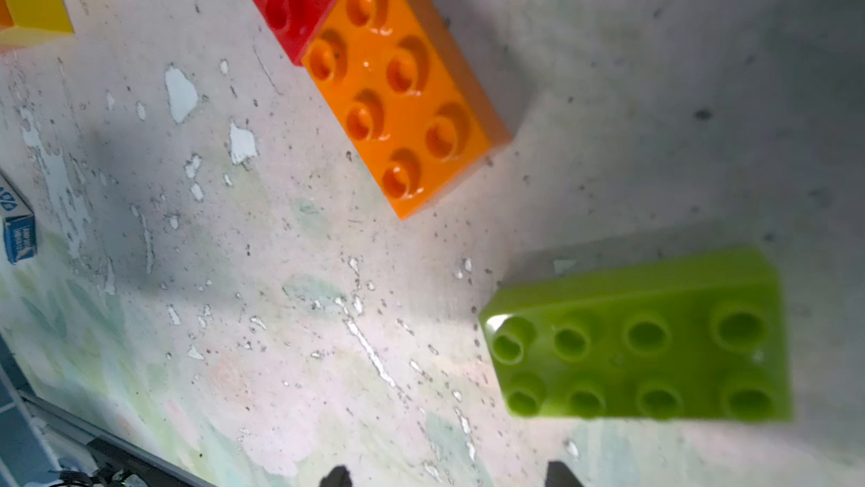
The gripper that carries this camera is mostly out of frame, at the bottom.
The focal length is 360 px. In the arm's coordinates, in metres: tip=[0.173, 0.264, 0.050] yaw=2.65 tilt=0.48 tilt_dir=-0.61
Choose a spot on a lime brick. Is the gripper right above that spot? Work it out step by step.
Lime brick: at (644, 341)
Going straight down, the gripper lands at: (493, 384)
Error right in the image: about 0.039 m
Error up in the image: about 0.040 m
Image right, in the arm's axes = (cos(yaw), sin(yaw)) = (cos(2.65), sin(2.65)) = (-0.882, 0.472)
Image up, in the arm's axes = (-sin(yaw), cos(yaw)) = (-0.472, -0.882)
Move = error right * image right + error up * image up = 0.039 * (-0.882, 0.472) + 0.040 * (-0.472, -0.882) = (-0.053, -0.017) m
New position = tip + move = (0.173, 0.264) + (-0.053, -0.017) = (0.120, 0.247) m
Distance to move = sqrt((-0.053)^2 + (-0.017)^2) = 0.056 m
Lined up (within 0.02 m)? 0.056 >= 0.02, so no
